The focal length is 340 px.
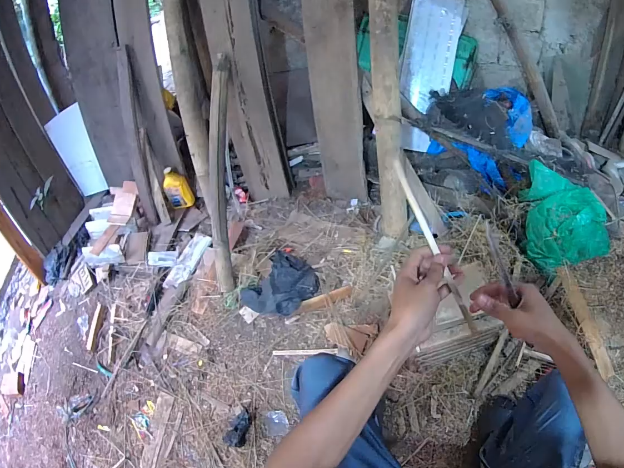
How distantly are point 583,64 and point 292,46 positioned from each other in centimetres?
139.2

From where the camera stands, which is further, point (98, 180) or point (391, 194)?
point (98, 180)

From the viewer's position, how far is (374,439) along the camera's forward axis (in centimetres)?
43.7

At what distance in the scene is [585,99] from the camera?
1157mm

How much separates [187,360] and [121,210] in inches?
27.68

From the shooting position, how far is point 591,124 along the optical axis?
123.5 centimetres

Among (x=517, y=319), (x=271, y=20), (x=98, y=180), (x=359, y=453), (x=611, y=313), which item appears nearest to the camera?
(x=517, y=319)

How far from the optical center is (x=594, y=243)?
2.634 feet

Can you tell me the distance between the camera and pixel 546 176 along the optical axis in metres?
0.903

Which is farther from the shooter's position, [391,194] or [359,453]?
[391,194]

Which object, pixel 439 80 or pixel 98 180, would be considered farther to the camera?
pixel 98 180

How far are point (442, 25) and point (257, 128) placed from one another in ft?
2.760

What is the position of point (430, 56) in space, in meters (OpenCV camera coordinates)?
(0.444, -0.717, 1.182)

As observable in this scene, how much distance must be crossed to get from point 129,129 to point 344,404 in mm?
1399

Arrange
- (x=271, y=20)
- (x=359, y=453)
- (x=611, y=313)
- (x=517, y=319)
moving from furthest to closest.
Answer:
(x=271, y=20), (x=611, y=313), (x=359, y=453), (x=517, y=319)

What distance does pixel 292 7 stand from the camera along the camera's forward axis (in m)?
1.250

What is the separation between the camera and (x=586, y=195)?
0.846 metres

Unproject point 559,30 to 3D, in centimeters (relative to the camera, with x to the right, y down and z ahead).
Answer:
(105.9, -93.8, 103.7)

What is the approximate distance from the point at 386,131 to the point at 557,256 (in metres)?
0.656

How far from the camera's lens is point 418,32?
114.5 cm

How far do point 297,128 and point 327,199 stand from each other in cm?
34.1

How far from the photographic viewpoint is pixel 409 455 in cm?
72.7

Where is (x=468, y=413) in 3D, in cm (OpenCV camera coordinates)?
(37.9, 48.9, 75.3)
